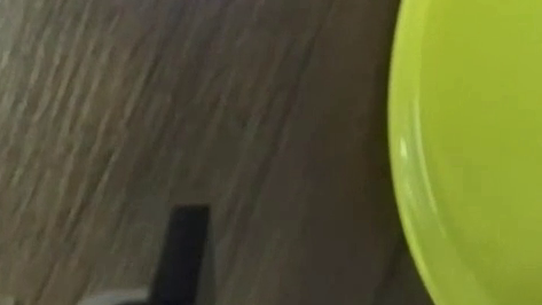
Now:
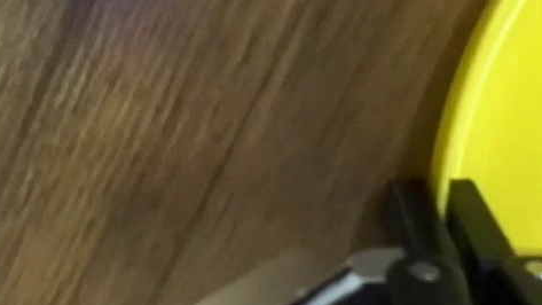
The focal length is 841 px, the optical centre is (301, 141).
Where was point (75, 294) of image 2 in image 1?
out of view
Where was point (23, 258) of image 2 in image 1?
out of view
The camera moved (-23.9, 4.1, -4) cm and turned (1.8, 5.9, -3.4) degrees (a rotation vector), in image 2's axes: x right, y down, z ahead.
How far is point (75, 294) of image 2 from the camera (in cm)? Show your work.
Match in image 1: out of view, so can't triangulate
Depth by eye ~ 16.3 cm
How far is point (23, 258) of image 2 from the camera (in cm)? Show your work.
Match in image 1: out of view, so can't triangulate
Depth by eye ~ 15.9 cm
